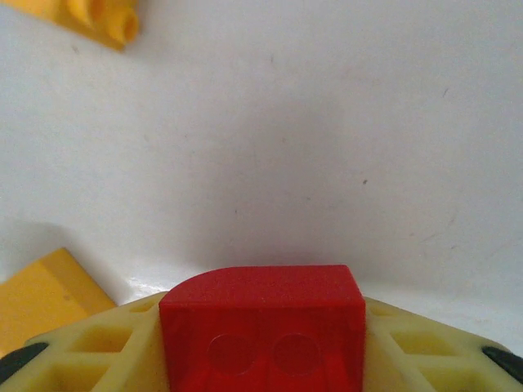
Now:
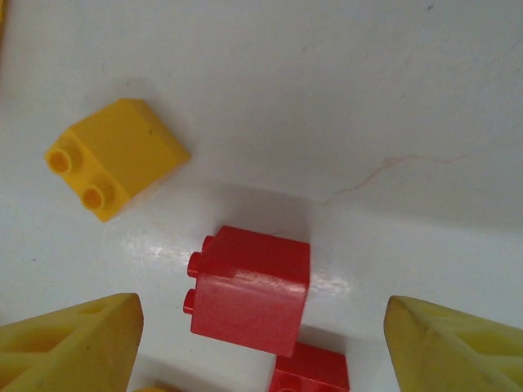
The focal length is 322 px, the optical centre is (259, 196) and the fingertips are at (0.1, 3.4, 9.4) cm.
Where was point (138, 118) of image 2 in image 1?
[53, 281]
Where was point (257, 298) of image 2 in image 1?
out of view
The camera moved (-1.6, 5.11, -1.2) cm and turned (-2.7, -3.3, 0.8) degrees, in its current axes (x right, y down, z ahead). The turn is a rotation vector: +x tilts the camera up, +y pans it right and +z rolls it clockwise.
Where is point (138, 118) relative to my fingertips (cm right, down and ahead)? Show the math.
Match in image 1: (53, 281)
Lens distortion: small
Without the rotation = (53, 281) rotated by (2.7, 3.3, -0.8) degrees = (81, 265)
Shift in y = 265 - 118 = 147 px
Pixels from centre = 265 - 196 = 69 px
Depth = (focal length × move down - pixels from centre × move ahead) / shift = (322 × 5.11 - 69 × (-1.2)) / 147 = (1645.42 - (-82.8)) / 147 = 1728.22 / 147 = 11.8 cm
Right of the camera = (x - centre x) × depth / focal length = (138 - 259) × 11.8 / 322 = -4.4 cm
Down from the camera = (y - centre y) × depth / focal length = (118 - 196) × 11.8 / 322 = -2.9 cm
From the fingertips = (right, down, depth) - fingertips = (-4.4, -2.9, 11.8) - (0.1, 3.4, 9.4) = (-4.5, -6.3, 2.4) cm
Between the fingers? no
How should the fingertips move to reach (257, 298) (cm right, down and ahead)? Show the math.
Match in image 1: out of view, so can't triangulate
Estimated depth ≈ 10.8 cm
Right of the camera = (x - centre x) × depth / focal length = (257 - 259) × 10.8 / 322 = -0.1 cm
Down from the camera = (y - centre y) × depth / focal length = (298 - 196) × 10.8 / 322 = 3.4 cm
From the fingertips = (right, down, depth) - fingertips = (-0.1, 3.4, 10.8) - (0.1, 3.4, 9.4) = (-0.2, 0.0, 1.4) cm
Between the fingers? maybe
